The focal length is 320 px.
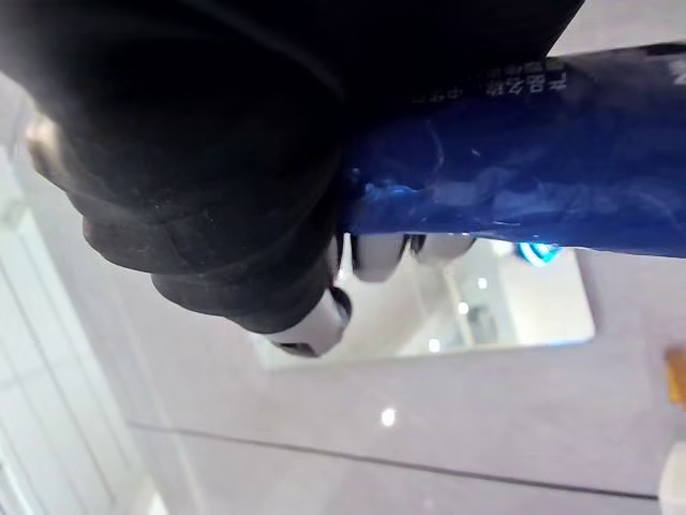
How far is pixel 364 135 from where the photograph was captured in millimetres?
84

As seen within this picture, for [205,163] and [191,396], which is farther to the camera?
[191,396]

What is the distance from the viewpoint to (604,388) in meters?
0.391

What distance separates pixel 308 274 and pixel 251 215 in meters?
0.024

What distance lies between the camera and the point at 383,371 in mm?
547

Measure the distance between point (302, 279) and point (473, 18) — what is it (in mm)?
70

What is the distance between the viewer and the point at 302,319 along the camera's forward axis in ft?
0.328

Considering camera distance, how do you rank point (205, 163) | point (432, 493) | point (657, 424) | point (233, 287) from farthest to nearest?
1. point (432, 493)
2. point (657, 424)
3. point (233, 287)
4. point (205, 163)

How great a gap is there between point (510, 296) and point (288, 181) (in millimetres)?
423

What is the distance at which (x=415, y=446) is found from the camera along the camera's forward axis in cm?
55.4

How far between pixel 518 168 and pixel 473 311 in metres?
0.406

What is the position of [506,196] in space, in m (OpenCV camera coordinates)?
(0.042, -0.018, 0.080)

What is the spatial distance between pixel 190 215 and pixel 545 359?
1.581 feet

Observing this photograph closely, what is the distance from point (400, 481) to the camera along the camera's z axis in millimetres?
582

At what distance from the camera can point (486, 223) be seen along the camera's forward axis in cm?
8.3

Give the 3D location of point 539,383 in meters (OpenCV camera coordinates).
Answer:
(0.272, 0.150, 0.432)

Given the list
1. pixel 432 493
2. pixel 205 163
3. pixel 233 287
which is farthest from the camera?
pixel 432 493

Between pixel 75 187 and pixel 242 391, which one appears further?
pixel 242 391

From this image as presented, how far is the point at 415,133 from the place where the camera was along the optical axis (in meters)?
0.082

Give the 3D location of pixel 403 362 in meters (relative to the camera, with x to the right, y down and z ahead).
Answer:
(0.112, 0.148, 0.525)

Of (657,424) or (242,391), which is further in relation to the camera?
(242,391)

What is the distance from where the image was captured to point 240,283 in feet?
0.262

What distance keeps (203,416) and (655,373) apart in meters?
0.923
